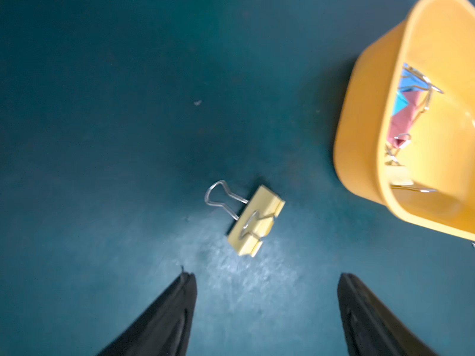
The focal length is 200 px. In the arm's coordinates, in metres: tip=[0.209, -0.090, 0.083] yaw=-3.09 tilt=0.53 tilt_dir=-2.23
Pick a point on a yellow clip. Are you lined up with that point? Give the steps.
Yellow clip: pixel (257, 220)
Where the gripper would land: (236, 233)
Offset right in the image: about 0.015 m
Offset up in the image: about 0.009 m
Image right, in the arm's axes = (cos(yaw), sin(yaw)) = (cos(-3.09), sin(-3.09)) = (-0.999, -0.052)
Image up, in the arm's axes = (-sin(yaw), cos(yaw)) = (0.052, -0.999)
Move = offset right * image right + offset up * image up = 0.015 * (-0.999, -0.052) + 0.009 * (0.052, -0.999) = (-0.015, -0.010) m
Goal = tip + move = (0.209, -0.090) + (-0.015, -0.010) = (0.194, -0.100) m
Length of the move = sqrt((-0.015)^2 + (-0.010)^2) = 0.018 m
Lined up (within 0.02 m)? 0.018 < 0.02, so yes
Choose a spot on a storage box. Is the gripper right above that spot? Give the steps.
Storage box: pixel (371, 139)
Where the gripper would land: (236, 233)
Offset right in the image: about 0.084 m
Offset up in the image: about 0.068 m
Image right, in the arm's axes = (cos(yaw), sin(yaw)) = (cos(-3.09), sin(-3.09)) = (-0.999, -0.052)
Image up, in the arm's axes = (-sin(yaw), cos(yaw)) = (0.052, -0.999)
Move = offset right * image right + offset up * image up = 0.084 * (-0.999, -0.052) + 0.068 * (0.052, -0.999) = (-0.080, -0.072) m
Goal = tip + move = (0.209, -0.090) + (-0.080, -0.072) = (0.129, -0.162) m
Length of the move = sqrt((-0.080)^2 + (-0.072)^2) = 0.108 m
Lined up (within 0.02 m)? 0.108 >= 0.02, so no
